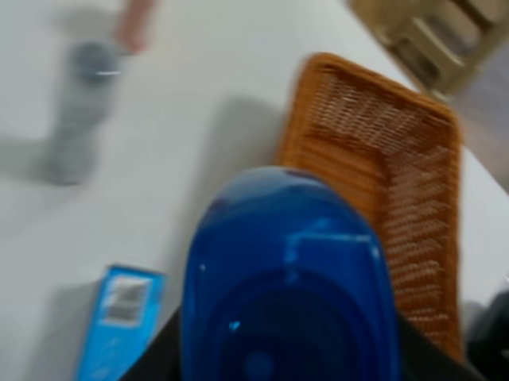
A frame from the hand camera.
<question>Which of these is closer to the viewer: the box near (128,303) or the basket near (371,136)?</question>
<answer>the box</answer>
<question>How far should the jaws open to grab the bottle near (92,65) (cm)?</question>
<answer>3.1 centimetres</answer>
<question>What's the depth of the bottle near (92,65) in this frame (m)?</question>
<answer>0.323 metres</answer>
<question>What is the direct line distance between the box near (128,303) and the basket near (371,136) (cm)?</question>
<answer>33.0 centimetres</answer>
